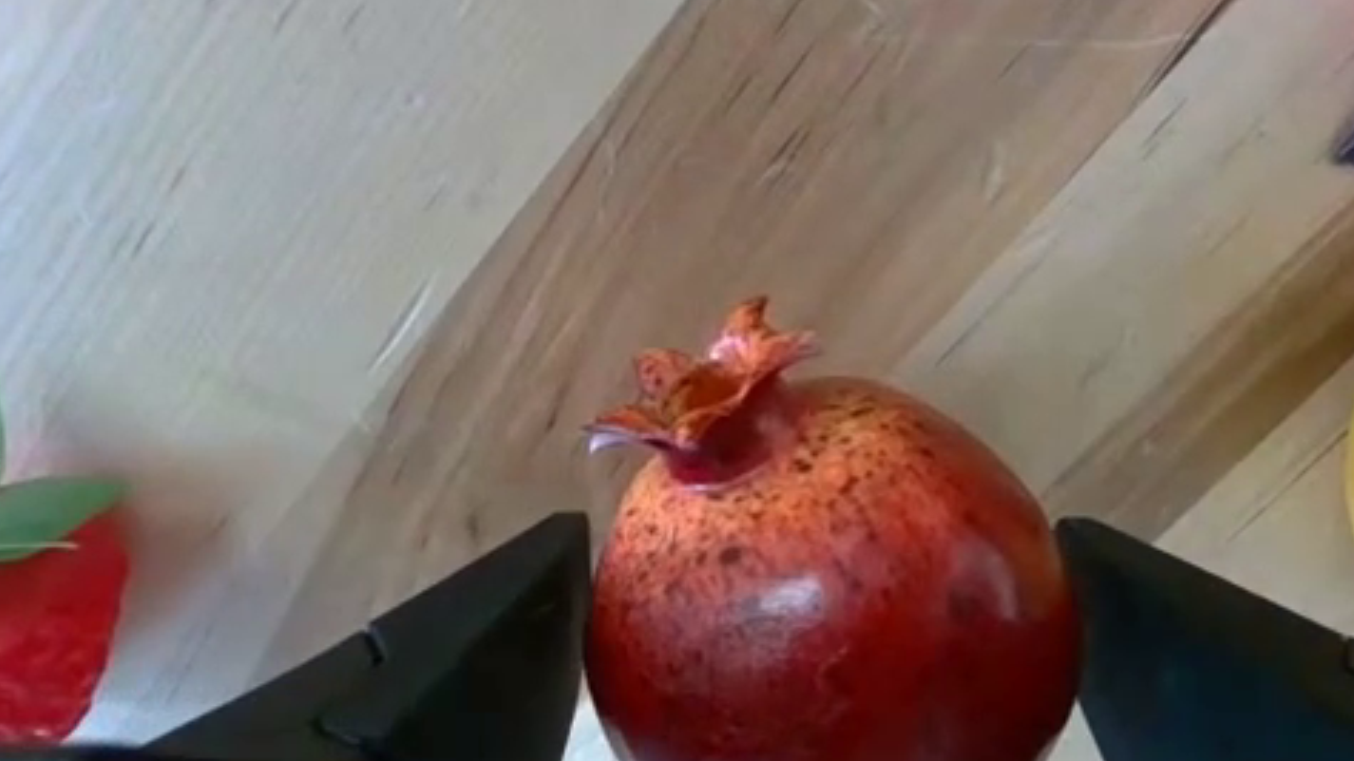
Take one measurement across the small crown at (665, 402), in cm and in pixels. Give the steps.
True size ≈ 1.8 cm
Opposite edges: (608, 447), (767, 322)
Apparent size = √((767 - 608)² + (447 - 322)²) = 202 px
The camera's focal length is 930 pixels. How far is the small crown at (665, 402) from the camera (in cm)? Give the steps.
Depth = focal length · true size / apparent size = 930 · 1.8 / 202 = 8.3 cm
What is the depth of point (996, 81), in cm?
9.7
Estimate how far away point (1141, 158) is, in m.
0.102
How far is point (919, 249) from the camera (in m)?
0.103
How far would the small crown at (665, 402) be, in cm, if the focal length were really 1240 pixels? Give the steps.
Depth = focal length · true size / apparent size = 1240 · 1.8 / 202 = 11.0 cm
